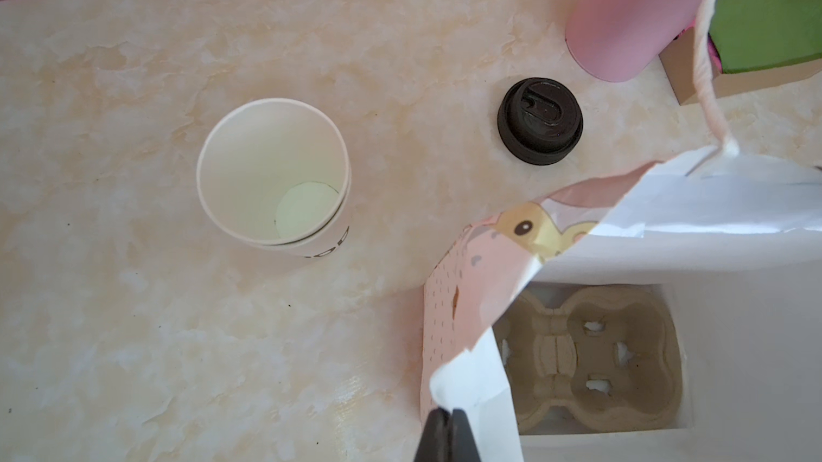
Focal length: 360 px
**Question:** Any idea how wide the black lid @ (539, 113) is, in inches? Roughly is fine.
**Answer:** about 3 inches

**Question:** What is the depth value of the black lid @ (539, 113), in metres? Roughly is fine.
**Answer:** about 0.37 metres

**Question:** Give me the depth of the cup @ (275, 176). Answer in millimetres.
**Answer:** about 293 millimetres

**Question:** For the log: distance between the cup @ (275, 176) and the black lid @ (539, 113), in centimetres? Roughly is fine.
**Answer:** about 25 centimetres

